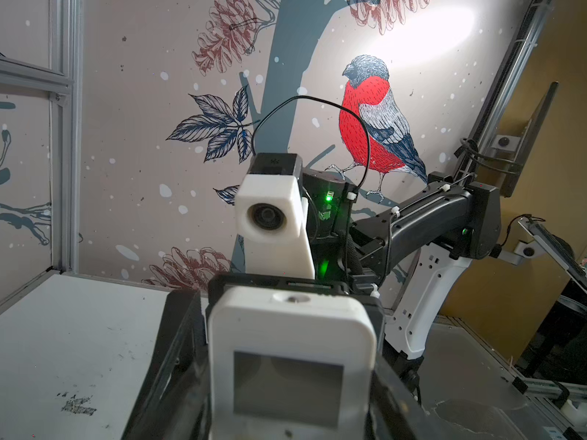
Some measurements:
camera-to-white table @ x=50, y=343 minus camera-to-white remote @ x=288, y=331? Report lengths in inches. approx. 14.2 inches
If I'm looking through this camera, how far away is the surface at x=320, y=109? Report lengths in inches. approx. 24.0 inches
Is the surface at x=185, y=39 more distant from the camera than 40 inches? nope
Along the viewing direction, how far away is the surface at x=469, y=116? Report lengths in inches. approx. 27.0 inches
